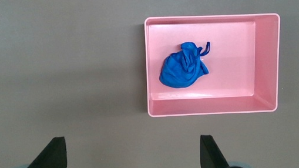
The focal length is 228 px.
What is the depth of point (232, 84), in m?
0.65
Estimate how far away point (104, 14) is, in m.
0.62
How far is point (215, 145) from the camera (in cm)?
13.3
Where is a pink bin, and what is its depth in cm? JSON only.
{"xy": [211, 110], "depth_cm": 57.7}
